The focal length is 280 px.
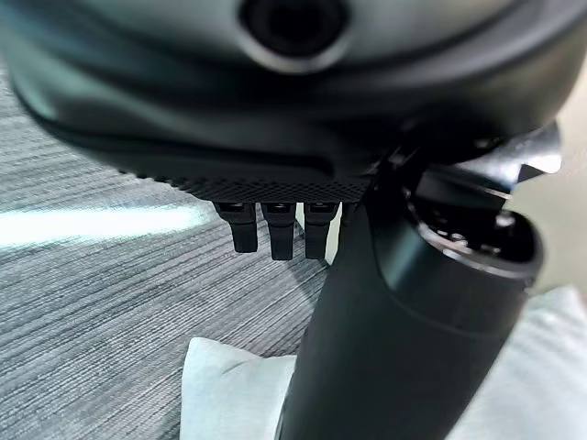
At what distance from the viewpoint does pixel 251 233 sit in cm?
14.9

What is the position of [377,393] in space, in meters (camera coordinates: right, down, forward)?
(0.018, 0.041, 0.070)

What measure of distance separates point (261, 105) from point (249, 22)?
12mm

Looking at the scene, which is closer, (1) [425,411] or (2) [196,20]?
(2) [196,20]

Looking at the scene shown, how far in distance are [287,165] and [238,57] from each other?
26 mm

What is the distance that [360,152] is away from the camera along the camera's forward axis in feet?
0.202

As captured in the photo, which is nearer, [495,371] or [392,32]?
[392,32]

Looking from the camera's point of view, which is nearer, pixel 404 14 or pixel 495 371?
pixel 404 14

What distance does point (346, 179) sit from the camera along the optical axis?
0.240 feet

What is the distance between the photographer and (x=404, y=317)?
0.061 meters

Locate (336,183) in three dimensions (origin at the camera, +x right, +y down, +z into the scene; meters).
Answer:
(0.008, -0.013, 0.076)

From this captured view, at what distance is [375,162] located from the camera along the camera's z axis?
65 mm

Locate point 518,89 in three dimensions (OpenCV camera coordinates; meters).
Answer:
(0.037, -0.025, 0.048)

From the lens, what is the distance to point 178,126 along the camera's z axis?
5.3cm

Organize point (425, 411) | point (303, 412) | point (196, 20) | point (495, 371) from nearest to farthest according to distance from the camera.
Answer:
1. point (196, 20)
2. point (425, 411)
3. point (303, 412)
4. point (495, 371)

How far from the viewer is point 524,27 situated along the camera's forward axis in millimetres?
40

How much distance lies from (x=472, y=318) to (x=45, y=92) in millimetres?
91

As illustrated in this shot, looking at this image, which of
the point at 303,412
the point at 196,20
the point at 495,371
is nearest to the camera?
the point at 196,20

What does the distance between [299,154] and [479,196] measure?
0.126ft

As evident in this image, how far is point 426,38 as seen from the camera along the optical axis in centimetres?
4.3

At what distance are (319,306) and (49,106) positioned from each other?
0.254 feet

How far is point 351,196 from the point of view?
84 millimetres
